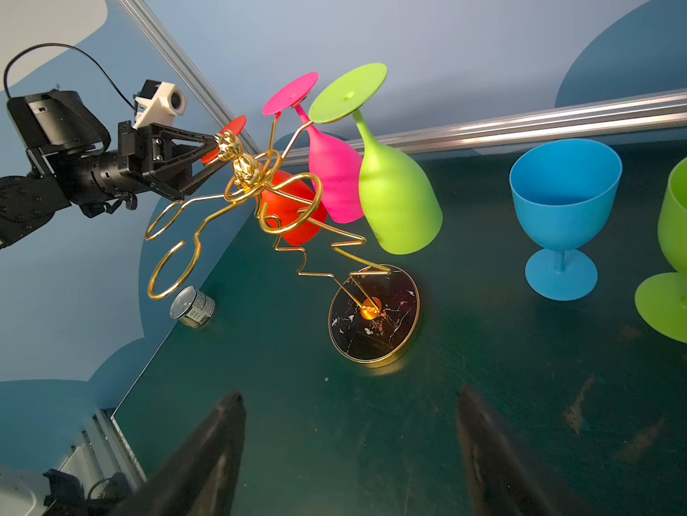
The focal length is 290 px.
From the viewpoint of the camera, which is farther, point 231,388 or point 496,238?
point 231,388

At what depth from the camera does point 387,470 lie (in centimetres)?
35.8

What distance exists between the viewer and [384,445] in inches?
14.70

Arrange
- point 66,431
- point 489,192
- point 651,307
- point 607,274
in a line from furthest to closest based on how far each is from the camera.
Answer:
point 66,431, point 489,192, point 607,274, point 651,307

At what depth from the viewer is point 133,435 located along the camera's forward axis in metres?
0.608

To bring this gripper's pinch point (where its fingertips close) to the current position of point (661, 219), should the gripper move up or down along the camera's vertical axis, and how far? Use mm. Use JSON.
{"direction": "up", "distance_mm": 73}

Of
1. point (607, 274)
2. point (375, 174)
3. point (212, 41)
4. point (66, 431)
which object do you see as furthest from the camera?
point (66, 431)

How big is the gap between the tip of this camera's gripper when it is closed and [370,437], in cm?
33.5

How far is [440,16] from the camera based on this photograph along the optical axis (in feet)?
1.329

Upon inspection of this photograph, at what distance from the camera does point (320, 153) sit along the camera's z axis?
36.2 cm

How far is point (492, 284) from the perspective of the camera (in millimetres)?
409

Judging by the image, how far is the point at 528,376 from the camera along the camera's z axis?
1.104ft

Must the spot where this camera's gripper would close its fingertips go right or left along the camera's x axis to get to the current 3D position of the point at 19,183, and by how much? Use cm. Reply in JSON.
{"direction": "left", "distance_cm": 35.3}

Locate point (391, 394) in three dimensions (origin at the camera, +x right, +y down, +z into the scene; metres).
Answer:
(0.065, 0.169, 0.400)

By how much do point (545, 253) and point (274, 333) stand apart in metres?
0.462

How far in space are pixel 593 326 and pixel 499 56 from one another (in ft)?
1.206

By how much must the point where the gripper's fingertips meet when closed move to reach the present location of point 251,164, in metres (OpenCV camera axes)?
(-0.082, -0.123, 0.158)

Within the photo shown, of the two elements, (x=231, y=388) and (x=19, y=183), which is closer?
(x=19, y=183)

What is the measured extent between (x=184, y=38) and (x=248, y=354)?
70.1 centimetres

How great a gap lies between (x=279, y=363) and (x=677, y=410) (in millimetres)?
485

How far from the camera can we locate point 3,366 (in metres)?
0.587

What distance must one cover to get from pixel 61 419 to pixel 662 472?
3.269ft

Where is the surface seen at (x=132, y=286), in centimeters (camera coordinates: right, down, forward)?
(-52.6, 6.4, 73.0)

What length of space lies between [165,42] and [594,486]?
103.1cm

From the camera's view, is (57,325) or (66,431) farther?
(66,431)

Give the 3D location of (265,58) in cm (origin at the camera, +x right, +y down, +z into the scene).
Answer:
(-17.2, -40.8, 60.6)

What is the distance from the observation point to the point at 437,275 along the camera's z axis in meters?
0.458
